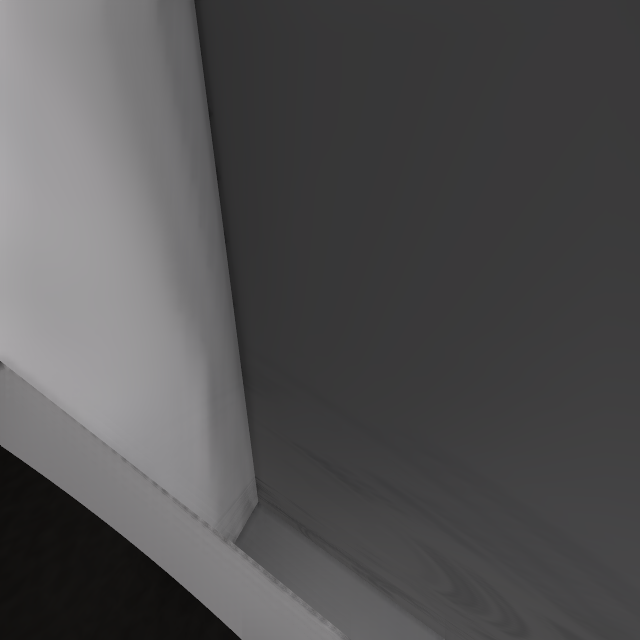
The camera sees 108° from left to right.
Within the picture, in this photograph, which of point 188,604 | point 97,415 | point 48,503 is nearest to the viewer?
point 97,415

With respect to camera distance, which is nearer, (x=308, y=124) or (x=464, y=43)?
(x=464, y=43)

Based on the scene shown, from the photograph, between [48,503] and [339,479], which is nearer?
[339,479]

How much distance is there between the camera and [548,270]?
12.3 centimetres

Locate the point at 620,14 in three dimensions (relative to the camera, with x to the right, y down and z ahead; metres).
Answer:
(0.102, -0.103, 0.077)

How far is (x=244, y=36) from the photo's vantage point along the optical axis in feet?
0.416

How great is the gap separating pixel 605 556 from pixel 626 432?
19.2 cm

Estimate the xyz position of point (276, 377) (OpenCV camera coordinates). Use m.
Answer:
(-0.062, 0.082, 0.326)

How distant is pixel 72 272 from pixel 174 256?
6.2 cm

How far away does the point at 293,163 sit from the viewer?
0.153m

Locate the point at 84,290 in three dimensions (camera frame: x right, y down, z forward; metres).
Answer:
(-0.142, -0.018, 0.138)

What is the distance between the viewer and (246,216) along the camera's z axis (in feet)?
0.636

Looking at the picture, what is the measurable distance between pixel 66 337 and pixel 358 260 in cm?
19.4

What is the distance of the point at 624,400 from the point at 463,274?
126 mm

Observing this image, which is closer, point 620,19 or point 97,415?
point 620,19

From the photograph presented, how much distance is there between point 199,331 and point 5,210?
15.4 cm

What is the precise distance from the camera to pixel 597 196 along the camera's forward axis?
0.333 feet

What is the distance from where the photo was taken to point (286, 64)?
0.411ft

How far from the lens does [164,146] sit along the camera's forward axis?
0.473 feet

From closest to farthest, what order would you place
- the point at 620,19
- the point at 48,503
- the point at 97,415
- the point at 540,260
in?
1. the point at 620,19
2. the point at 540,260
3. the point at 97,415
4. the point at 48,503

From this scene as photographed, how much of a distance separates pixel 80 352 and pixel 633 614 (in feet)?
1.988

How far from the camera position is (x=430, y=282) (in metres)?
0.155

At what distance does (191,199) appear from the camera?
0.572ft
